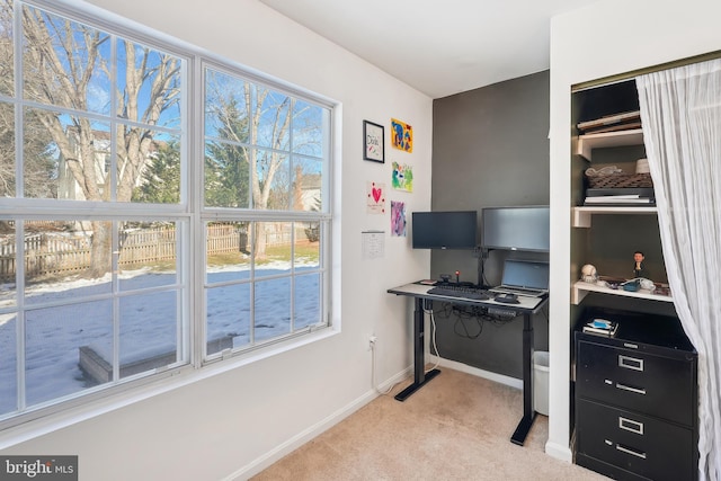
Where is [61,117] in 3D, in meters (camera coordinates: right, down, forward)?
(-1.23, -0.50, 1.43)

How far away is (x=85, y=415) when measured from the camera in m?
1.40

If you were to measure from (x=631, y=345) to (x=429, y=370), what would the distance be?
1.80m

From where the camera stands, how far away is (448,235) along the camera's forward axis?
2982mm

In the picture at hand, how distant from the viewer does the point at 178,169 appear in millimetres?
1760

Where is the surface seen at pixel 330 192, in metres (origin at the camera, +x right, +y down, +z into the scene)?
(-0.21, -0.35, 2.48)

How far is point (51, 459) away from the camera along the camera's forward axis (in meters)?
1.32

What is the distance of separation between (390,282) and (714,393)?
6.57 ft

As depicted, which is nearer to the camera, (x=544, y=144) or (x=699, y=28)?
(x=699, y=28)

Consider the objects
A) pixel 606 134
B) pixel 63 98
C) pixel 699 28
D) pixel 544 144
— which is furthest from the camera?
pixel 544 144

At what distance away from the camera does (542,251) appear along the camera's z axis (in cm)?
257

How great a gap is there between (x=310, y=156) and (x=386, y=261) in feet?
3.65

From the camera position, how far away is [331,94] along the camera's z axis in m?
2.40

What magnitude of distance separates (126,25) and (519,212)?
261 centimetres

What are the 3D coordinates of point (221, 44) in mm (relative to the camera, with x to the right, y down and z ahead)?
(-722, -1017, 1803)

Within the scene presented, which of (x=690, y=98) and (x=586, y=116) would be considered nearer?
(x=690, y=98)

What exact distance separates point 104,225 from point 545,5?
2.57 meters

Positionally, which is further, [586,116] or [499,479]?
[586,116]

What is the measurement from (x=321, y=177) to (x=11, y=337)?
5.78 ft

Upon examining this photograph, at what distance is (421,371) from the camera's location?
9.87 feet

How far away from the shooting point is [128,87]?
5.24 feet

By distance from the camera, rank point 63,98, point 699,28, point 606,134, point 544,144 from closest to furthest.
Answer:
point 63,98
point 699,28
point 606,134
point 544,144

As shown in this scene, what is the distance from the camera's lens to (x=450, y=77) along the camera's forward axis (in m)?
2.95
